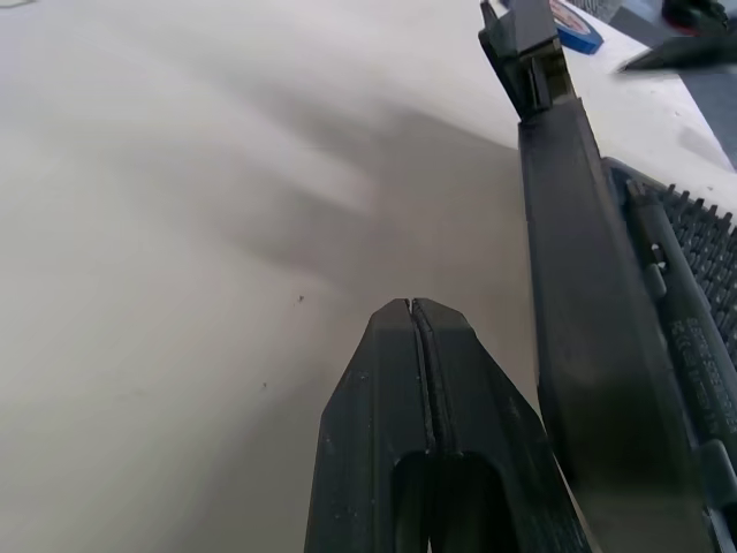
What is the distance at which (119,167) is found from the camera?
0.124 meters

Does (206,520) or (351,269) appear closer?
(206,520)

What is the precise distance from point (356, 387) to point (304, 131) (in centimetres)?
12.3

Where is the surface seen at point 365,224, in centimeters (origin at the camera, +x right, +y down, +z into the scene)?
(-0.1, -1.8, 14.7)

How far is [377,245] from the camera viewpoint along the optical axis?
0.143 meters

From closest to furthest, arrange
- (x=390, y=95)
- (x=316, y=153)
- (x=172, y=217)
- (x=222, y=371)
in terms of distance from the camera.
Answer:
(x=222, y=371)
(x=172, y=217)
(x=316, y=153)
(x=390, y=95)

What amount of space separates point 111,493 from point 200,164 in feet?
0.302

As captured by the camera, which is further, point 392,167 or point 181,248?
point 392,167

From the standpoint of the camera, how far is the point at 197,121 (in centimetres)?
14.8

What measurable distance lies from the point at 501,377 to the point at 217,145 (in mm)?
116

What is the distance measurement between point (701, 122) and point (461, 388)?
1.609ft

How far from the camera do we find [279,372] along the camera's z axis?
10.6 centimetres

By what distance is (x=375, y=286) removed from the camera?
5.22 inches

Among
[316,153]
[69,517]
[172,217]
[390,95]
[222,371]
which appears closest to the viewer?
[69,517]

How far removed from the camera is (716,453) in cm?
8.2

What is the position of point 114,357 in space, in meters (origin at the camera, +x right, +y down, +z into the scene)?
(-0.052, 0.016, 0.094)

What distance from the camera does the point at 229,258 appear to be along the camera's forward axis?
0.393 ft

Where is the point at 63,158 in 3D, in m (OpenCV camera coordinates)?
(-0.080, -0.032, 0.119)

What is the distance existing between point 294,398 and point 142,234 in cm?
5.6

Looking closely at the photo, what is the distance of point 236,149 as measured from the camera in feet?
0.481

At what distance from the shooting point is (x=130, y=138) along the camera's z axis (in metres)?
0.132

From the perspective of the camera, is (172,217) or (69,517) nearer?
(69,517)
